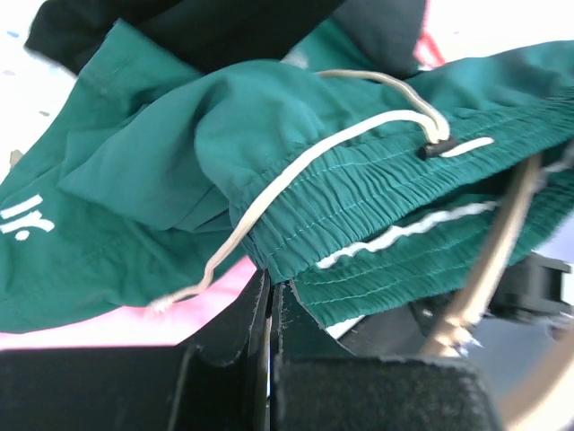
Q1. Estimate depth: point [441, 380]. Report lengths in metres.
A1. 0.032 metres

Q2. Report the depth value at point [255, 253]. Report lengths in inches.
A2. 5.4 inches

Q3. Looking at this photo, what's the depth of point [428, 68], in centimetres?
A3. 36.5 centimetres

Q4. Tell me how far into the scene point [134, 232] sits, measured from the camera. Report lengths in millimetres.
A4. 288 millimetres

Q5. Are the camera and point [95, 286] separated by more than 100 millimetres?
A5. Yes

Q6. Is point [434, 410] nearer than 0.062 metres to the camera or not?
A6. Yes

